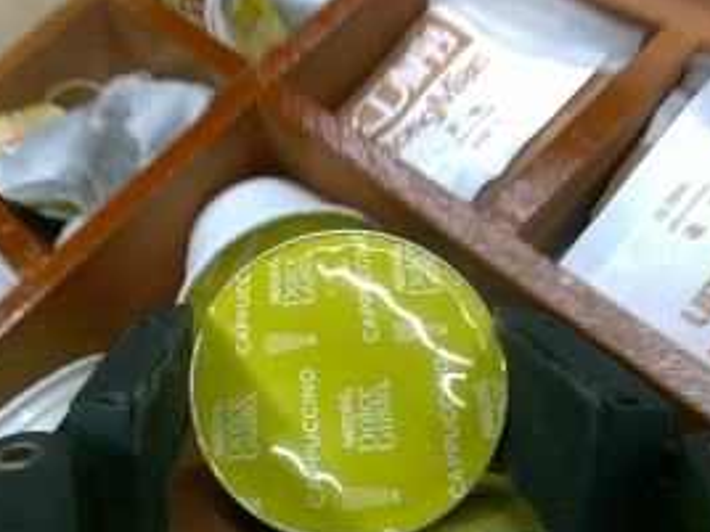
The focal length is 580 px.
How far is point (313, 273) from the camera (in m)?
0.087
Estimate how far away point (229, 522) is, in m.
0.092
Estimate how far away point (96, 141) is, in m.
0.134
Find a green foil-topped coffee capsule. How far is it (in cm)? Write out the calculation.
Location: (345, 387)
Edge pixels: (192, 386), (507, 386)
Apparent size = 507 - 192 = 315 px
Physical size ≈ 4.5 cm
Distance from the camera = focal length * physical size / apparent size = 580 * 4.5 / 315 = 8.3 cm
